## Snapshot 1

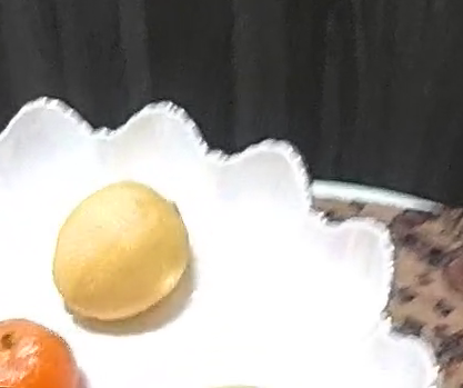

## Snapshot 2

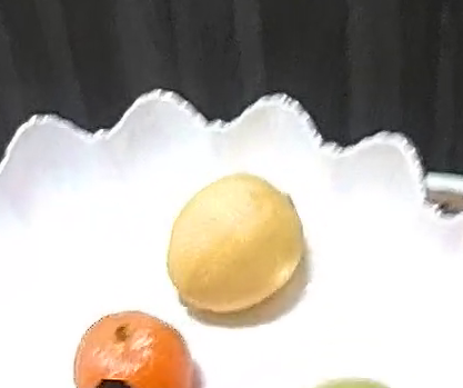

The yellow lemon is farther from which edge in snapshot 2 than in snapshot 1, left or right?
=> left
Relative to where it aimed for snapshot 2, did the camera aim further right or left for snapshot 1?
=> right
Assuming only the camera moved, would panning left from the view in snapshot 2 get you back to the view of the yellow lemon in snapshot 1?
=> no
